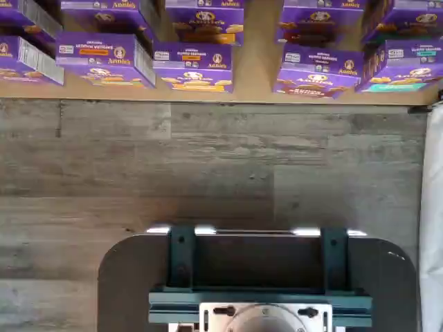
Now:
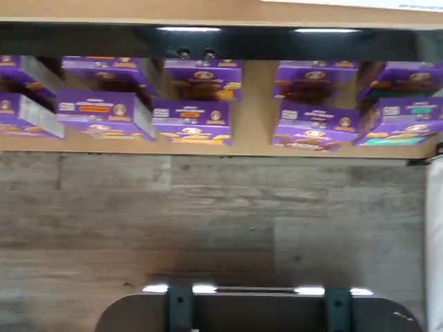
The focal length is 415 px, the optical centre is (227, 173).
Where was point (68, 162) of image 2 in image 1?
[68, 110]
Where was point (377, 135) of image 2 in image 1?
[380, 79]
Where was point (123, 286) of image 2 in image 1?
[125, 231]
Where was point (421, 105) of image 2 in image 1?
[426, 48]
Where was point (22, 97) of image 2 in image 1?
[20, 40]
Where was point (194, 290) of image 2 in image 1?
[196, 231]
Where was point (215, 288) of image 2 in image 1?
[215, 231]
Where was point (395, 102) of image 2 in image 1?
[400, 45]
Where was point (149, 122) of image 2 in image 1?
[149, 66]
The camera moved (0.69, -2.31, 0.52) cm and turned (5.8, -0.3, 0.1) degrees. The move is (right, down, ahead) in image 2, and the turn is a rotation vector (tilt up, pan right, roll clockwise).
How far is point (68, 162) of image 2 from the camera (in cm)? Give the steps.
Match in image 1: (68, 110)
Lens distortion: small
Corrected for the turn = (68, 110) rotated by (-5.8, 0.3, -0.1) degrees = (72, 153)
Shift in y = 153 − 162 = -9 px, too small to triangulate
Depth ≈ 100.3 cm
